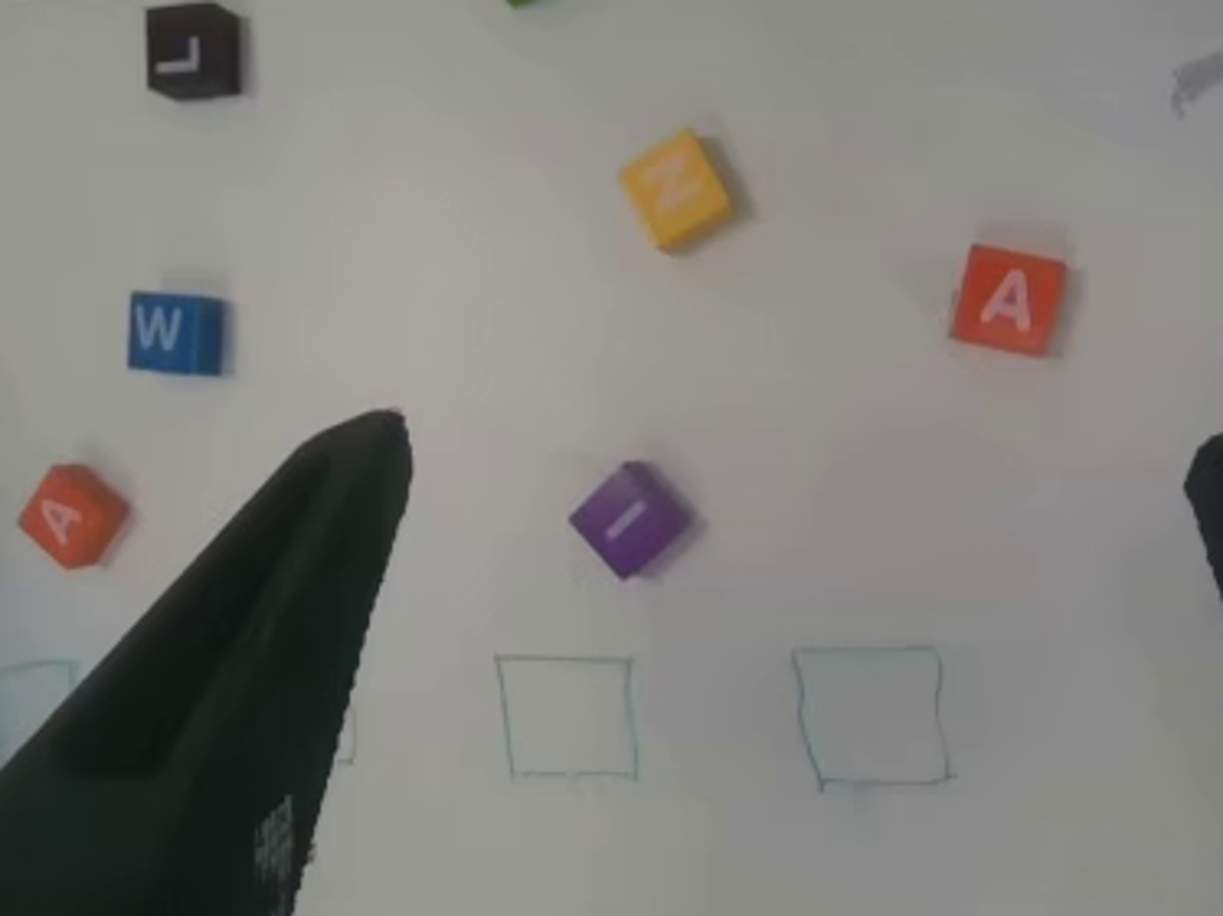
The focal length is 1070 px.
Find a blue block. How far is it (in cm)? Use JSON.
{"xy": [174, 318], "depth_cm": 39.5}
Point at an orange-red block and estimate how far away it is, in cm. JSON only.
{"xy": [73, 515], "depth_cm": 40.9}
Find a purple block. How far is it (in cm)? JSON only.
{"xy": [632, 521], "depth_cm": 36.3}
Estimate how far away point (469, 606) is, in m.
0.395
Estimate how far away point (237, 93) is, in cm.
39.8
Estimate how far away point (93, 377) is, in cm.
42.2
